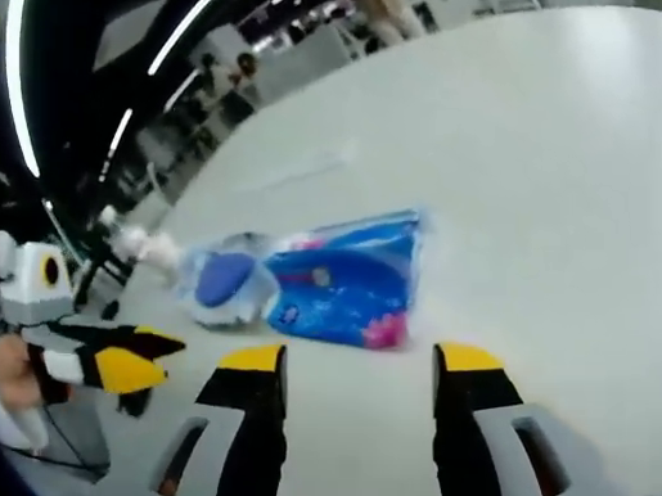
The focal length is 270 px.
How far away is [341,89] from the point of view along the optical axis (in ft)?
1.855

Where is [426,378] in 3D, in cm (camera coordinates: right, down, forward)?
(5.3, 7.7, 13.9)

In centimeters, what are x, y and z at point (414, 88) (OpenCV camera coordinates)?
(13.1, -25.6, 36.7)

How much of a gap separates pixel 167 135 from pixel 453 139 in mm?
5256

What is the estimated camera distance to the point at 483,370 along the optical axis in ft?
0.255

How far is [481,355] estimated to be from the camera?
87 millimetres

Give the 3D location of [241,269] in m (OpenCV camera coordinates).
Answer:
(-0.102, 0.025, 0.297)

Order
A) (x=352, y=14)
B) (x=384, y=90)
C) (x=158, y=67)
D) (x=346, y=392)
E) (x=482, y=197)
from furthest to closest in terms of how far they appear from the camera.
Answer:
1. (x=158, y=67)
2. (x=352, y=14)
3. (x=384, y=90)
4. (x=482, y=197)
5. (x=346, y=392)

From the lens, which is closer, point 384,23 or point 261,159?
point 261,159

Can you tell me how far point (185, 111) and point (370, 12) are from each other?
3.651 m

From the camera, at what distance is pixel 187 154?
4.171m

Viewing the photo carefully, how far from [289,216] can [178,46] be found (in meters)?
5.157

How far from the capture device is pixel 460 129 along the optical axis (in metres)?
0.246

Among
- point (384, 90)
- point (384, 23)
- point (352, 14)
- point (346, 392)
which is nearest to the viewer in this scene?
point (346, 392)

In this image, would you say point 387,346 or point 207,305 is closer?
point 387,346

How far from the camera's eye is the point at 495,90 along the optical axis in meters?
0.252

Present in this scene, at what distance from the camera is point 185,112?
12.710 ft

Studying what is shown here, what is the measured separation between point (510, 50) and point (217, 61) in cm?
361.7

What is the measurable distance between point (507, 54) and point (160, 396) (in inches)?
28.23

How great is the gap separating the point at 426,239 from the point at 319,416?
0.150 metres

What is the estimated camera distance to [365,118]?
1.254 feet

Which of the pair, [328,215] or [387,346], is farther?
[328,215]

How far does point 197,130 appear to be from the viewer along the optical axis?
3906 millimetres
